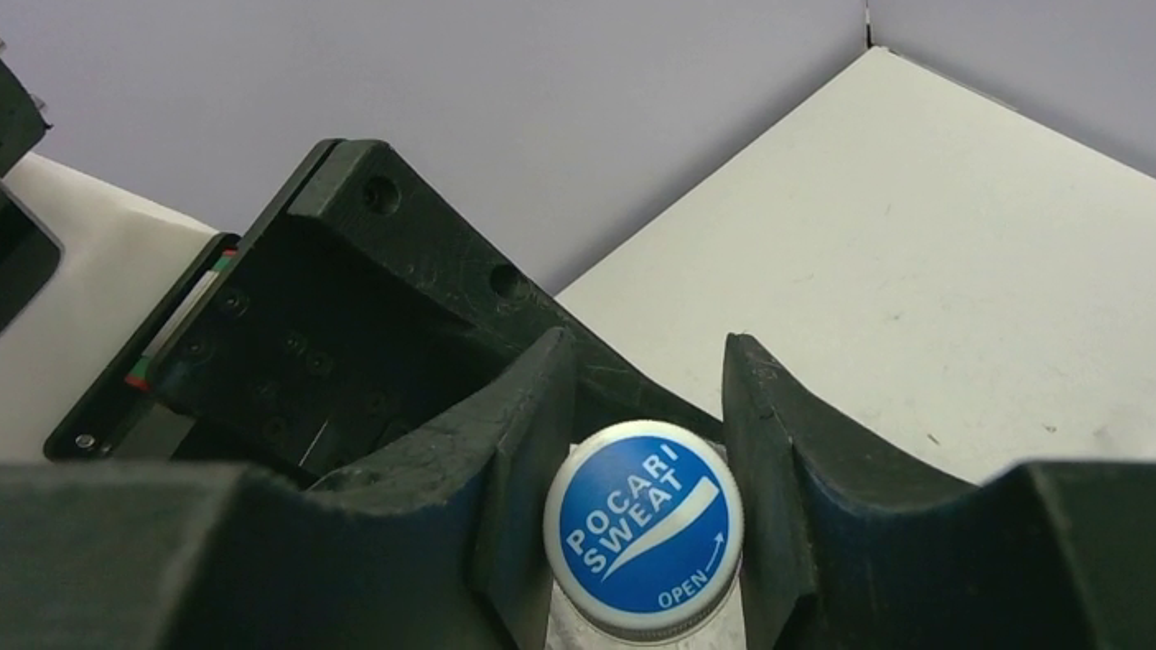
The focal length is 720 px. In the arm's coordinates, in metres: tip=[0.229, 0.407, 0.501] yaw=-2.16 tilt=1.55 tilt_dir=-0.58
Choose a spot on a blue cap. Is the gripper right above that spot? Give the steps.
Blue cap: at (644, 527)
Spot straight below the gripper: below the image
Error right in the image: about 0.007 m
Error up in the image: about -0.046 m (as if seen from straight overhead; perspective puts the point's pixel above the landing spot)
Image right, in the arm's axes = (cos(yaw), sin(yaw)) = (cos(-2.16), sin(-2.16)) = (-0.556, -0.831)
Image up, in the arm's axes = (-sin(yaw), cos(yaw)) = (0.831, -0.556)
Move = error right * image right + error up * image up = 0.007 * (-0.556, -0.831) + (-0.046) * (0.831, -0.556) = (-0.042, 0.020) m
Target = tip + move = (0.229, 0.407) + (-0.042, 0.020) = (0.187, 0.427) m
Distance to move = sqrt((-0.042)^2 + 0.020^2) = 0.047 m
Lined up (within 0.02 m)? 0.047 >= 0.02, so no
